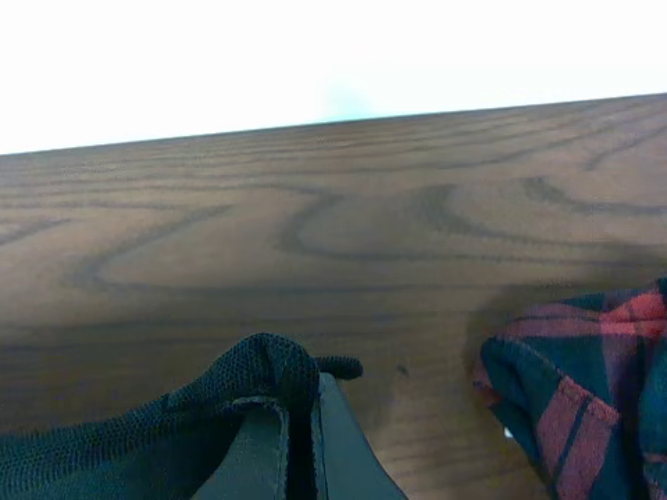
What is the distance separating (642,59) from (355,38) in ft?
0.664

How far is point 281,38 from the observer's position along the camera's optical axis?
273 millimetres

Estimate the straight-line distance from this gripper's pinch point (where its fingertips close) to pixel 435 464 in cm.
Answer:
17.0

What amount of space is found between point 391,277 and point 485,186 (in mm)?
94

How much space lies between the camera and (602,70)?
326 millimetres

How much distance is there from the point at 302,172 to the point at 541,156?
0.167 m

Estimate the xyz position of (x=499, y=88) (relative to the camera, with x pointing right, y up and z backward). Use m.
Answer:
(0.117, 0.115, -0.328)

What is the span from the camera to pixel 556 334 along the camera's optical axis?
0.747ft

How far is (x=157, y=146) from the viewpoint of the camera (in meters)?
0.321

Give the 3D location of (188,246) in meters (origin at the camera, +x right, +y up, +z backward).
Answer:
(-0.094, 0.002, -0.286)

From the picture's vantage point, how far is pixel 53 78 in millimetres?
273

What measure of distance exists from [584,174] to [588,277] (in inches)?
3.04

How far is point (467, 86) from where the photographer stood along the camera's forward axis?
1.060ft

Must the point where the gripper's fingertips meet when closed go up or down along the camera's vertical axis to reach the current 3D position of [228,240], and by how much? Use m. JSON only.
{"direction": "up", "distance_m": 0.040}

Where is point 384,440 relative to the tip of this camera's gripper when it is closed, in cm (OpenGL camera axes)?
(3.3, -6.6, -14.4)

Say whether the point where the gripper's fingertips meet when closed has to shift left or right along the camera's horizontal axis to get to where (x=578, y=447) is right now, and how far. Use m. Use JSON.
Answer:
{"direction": "right", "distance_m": 0.110}

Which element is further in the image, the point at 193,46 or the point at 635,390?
the point at 193,46

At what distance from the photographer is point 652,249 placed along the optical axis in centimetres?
29.3

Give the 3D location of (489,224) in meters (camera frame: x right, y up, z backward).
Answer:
(0.100, 0.017, -0.298)

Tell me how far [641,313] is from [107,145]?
0.345 metres

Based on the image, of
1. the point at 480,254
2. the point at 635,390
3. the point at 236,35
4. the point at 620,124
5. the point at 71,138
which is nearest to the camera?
the point at 635,390

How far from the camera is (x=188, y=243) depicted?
0.941 feet

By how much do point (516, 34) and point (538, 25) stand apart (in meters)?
0.013

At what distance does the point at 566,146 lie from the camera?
0.328 meters

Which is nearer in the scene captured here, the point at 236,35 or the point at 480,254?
the point at 236,35

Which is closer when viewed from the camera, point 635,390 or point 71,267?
point 635,390

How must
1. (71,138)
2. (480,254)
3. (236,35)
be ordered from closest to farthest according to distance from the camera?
(236,35)
(480,254)
(71,138)
